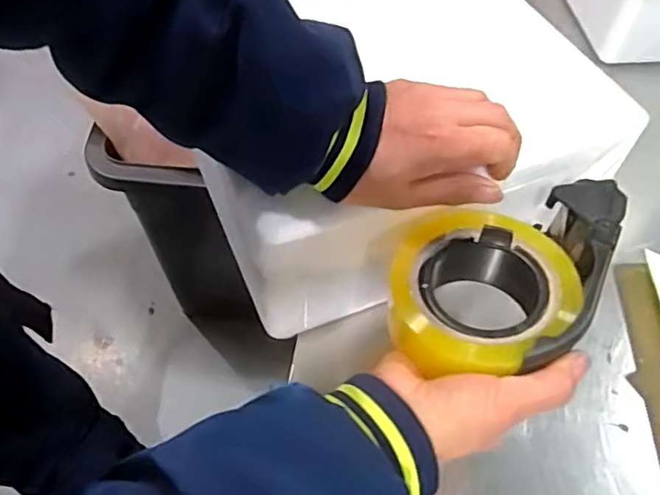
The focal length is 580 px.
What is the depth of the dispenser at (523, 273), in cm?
36.8
